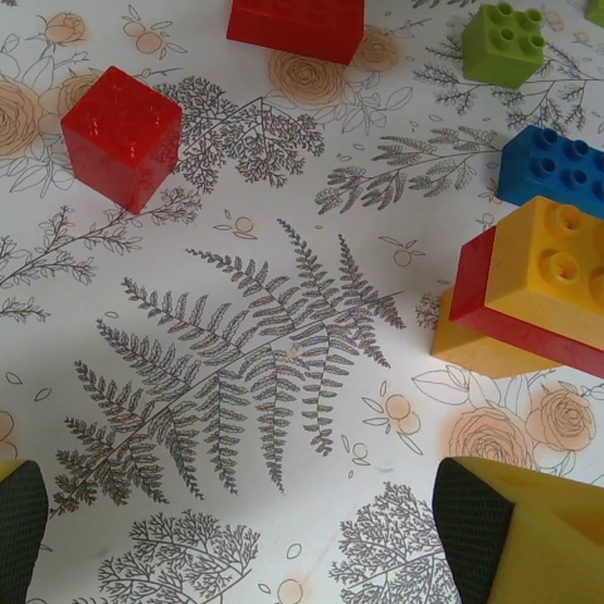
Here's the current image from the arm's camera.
If a waterline drawn on the image rose steadily from its bottom edge, which of the small green brick at (x=501, y=40) or the red cube at (x=121, y=131) would it reach first? Answer in JSON. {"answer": "the red cube"}
Once the picture is rotated 180 degrees, which would have the smaller top-origin y pixel value, the red cube at (x=121, y=131) or the small green brick at (x=501, y=40)? Answer in JSON. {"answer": "the red cube"}
After a quarter turn clockwise, is the small green brick at (x=501, y=40) above or below the red cube at (x=121, y=131)? Answer in JSON. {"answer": "below"}
In an unaltered print of this photo, which half, left or right, should you tell a friend to check for the red cube at (x=121, y=131)? Answer in JSON. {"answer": "left"}
